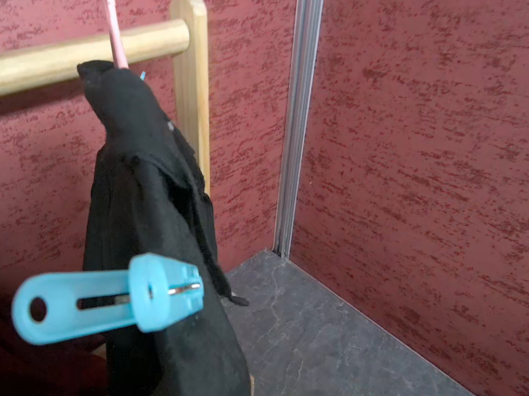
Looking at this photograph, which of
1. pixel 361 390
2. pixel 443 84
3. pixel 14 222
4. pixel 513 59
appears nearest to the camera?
pixel 14 222

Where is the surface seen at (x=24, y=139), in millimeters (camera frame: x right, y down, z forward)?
(-313, -73, 413)

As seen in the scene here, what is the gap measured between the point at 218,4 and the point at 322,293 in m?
0.600

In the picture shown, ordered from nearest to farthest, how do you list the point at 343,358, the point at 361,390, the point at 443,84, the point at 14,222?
the point at 14,222 → the point at 443,84 → the point at 361,390 → the point at 343,358

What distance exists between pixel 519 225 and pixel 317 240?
1.291 ft

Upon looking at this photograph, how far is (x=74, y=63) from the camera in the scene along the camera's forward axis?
0.280 m

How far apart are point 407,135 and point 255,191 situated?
315 mm

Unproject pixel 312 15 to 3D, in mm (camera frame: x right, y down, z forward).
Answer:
(78, -310, 697)

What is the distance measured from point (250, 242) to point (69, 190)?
1.621 feet

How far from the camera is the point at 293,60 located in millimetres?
739

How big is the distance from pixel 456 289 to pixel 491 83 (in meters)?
0.327

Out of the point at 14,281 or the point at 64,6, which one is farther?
the point at 14,281

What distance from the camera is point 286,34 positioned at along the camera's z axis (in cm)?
70.0

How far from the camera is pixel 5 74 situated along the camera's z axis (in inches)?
9.52

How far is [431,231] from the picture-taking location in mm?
694

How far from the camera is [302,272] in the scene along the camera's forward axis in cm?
89.1

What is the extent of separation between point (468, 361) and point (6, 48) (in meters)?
0.881

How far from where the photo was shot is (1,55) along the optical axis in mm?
242

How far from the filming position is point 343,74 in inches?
28.10

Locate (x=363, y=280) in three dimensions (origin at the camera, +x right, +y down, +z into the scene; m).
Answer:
(0.213, 0.177, 0.838)

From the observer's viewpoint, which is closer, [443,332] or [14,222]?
[14,222]

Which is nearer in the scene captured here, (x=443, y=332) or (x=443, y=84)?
(x=443, y=84)

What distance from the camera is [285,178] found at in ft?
2.854
